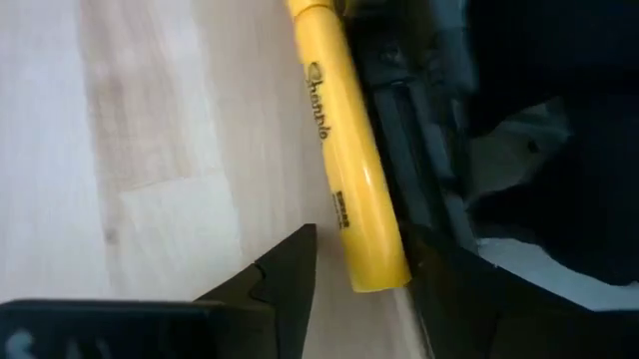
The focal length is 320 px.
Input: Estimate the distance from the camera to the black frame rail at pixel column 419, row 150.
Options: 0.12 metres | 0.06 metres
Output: 0.12 metres
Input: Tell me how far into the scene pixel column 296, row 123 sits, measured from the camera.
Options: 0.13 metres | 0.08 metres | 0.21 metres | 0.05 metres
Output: 0.13 metres
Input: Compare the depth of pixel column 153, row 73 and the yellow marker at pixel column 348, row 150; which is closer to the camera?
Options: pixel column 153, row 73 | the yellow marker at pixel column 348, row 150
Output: the yellow marker at pixel column 348, row 150
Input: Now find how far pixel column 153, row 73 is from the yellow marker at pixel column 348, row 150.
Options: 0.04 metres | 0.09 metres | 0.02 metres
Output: 0.09 metres
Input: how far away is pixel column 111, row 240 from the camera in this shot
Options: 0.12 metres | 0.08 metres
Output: 0.12 metres
